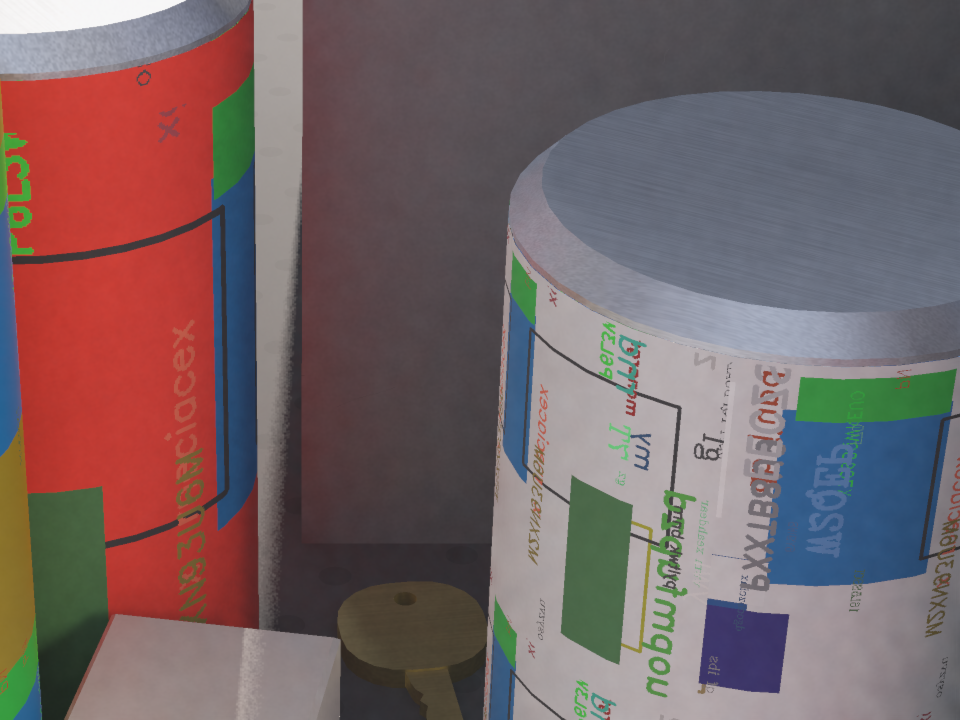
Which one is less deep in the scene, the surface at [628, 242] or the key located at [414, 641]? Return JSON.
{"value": "surface at [628, 242]"}
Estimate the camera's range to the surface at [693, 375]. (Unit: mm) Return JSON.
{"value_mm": 277}
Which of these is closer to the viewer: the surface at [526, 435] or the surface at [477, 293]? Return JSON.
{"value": "surface at [526, 435]"}
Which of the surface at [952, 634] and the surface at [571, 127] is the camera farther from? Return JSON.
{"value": "surface at [571, 127]"}
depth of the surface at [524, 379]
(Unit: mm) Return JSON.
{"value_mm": 300}
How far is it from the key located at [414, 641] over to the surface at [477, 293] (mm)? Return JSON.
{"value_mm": 60}
